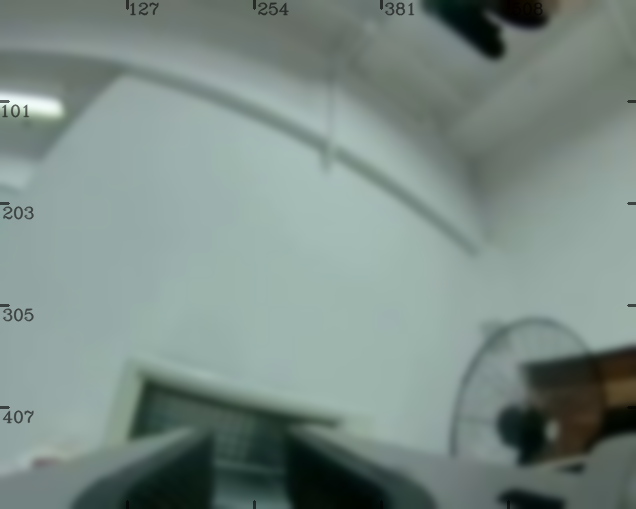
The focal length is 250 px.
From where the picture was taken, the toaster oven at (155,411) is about 24 centimetres away.
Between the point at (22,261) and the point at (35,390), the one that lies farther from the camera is the point at (22,261).
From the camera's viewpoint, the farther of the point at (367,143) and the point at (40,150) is the point at (40,150).
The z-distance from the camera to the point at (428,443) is 93 centimetres.
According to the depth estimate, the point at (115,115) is 73 centimetres from the camera.
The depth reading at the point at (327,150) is 120 centimetres.
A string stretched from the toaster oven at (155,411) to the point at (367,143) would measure 149 centimetres.
